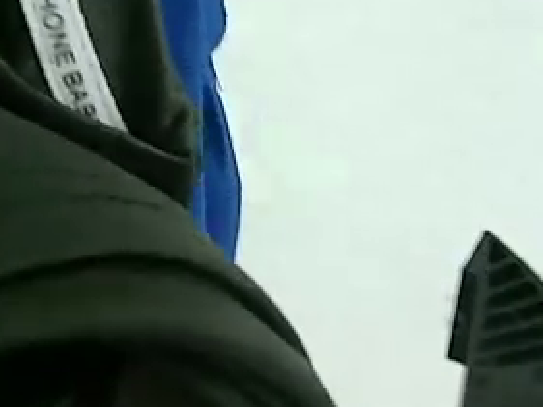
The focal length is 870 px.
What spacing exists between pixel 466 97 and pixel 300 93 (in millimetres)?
55

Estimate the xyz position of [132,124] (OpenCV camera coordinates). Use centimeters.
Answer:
(-2.5, -1.4, 15.7)

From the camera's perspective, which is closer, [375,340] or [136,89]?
[136,89]

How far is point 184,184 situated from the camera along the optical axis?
0.16 m

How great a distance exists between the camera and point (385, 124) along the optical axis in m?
0.26

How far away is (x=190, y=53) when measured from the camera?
0.604 feet

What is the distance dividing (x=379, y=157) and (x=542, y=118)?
0.197ft

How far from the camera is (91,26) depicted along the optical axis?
0.504 ft

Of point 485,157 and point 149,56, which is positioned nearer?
point 149,56

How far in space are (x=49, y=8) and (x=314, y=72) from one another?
4.35 inches

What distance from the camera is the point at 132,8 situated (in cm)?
15.5

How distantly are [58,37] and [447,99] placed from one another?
0.476 feet

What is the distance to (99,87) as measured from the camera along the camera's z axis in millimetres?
155

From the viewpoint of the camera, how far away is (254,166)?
23.8 centimetres

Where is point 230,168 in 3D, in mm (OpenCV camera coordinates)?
(-10, -8, 209)

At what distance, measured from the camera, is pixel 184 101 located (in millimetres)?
157

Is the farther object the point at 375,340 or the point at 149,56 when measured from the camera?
the point at 375,340
